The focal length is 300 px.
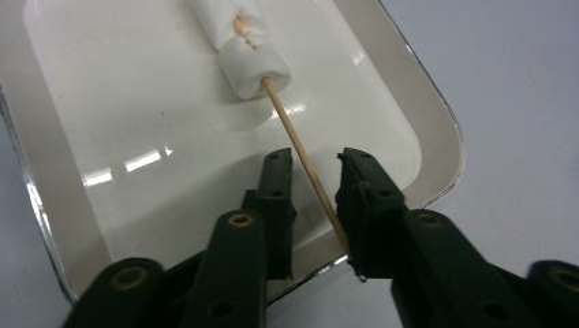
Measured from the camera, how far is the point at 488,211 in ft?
0.47

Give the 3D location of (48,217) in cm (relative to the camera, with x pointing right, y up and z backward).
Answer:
(-7.3, -1.6, -8.9)

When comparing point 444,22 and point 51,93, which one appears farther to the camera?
point 444,22

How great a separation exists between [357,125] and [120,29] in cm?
10.6

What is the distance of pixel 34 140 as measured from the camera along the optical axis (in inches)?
3.47

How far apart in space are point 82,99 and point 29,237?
0.05 m

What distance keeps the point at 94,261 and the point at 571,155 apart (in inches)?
9.90

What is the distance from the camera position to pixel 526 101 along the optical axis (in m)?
0.18

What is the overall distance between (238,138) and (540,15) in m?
0.26

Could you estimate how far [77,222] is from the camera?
0.298 ft

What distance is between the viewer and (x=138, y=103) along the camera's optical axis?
0.360 feet

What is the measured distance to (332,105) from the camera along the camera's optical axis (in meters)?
0.14

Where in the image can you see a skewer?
(301, 151)

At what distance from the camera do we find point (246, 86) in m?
0.11

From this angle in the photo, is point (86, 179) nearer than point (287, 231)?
No

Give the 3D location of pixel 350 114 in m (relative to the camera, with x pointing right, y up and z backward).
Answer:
(0.028, 0.023, -0.137)

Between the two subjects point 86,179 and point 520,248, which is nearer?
point 86,179

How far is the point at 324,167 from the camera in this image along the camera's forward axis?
0.405 ft
